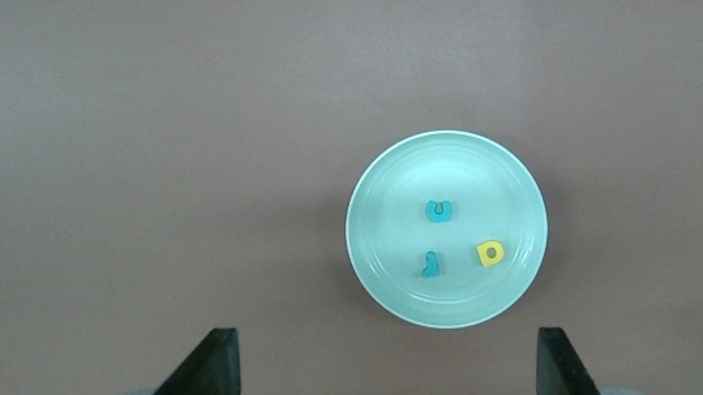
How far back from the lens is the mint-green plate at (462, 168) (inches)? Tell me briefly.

The mint-green plate at (462, 168) is at a depth of 20 inches.

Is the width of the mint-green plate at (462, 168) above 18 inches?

nope

